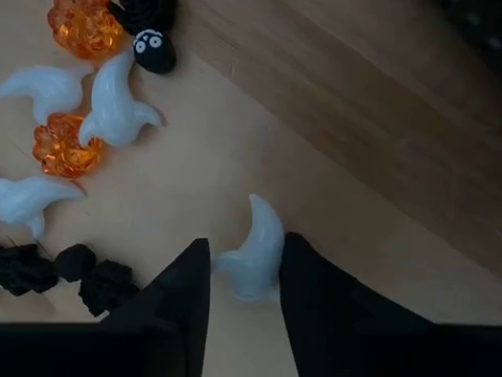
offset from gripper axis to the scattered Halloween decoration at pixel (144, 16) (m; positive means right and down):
-0.03, -0.07
